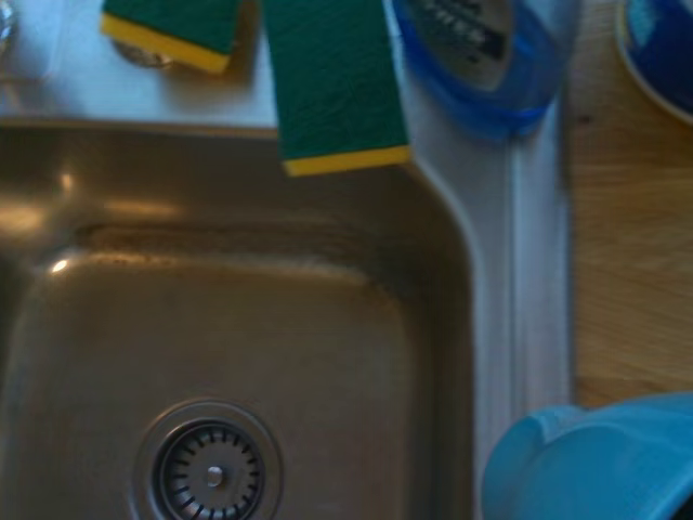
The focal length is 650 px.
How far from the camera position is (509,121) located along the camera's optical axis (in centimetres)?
30.8

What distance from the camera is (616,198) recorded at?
0.315 m

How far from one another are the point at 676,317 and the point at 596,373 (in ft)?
0.147

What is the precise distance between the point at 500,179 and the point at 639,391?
11.6cm

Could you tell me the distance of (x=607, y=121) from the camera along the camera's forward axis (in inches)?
12.67

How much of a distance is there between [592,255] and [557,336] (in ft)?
0.152

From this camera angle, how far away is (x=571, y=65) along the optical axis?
32.9 centimetres

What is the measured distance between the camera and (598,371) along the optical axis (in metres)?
0.302

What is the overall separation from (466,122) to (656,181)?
0.315 feet

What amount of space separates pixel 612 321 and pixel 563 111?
4.15 inches

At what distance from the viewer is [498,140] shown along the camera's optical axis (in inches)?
12.29

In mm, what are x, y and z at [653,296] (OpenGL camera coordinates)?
(139, -15, -305)

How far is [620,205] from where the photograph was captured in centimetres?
31.4

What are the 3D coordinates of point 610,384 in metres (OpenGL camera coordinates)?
(0.117, -0.055, -0.301)

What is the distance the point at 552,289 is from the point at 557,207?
4.3 cm

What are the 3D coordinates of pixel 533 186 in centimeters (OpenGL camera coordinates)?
(8.4, 3.6, -30.6)

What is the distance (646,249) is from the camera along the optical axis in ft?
1.012

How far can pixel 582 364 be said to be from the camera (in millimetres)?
303
